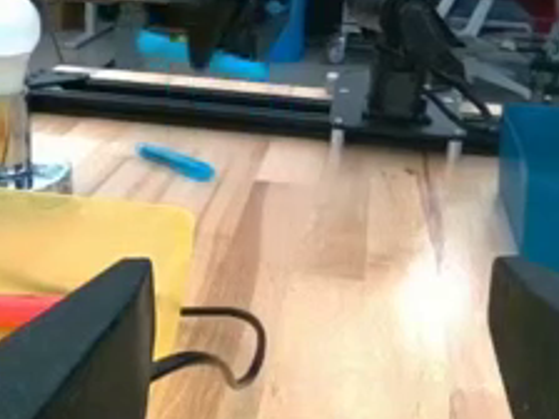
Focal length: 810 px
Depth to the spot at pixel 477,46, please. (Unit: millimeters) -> 3882 millimeters
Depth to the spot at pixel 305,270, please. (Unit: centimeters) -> 52.9 centimeters
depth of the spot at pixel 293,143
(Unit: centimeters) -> 75.0 centimeters
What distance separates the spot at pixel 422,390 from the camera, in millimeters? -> 420 millimeters
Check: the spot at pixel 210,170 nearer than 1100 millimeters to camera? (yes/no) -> Yes
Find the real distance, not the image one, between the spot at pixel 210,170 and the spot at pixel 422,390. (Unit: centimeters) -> 30.1 centimeters
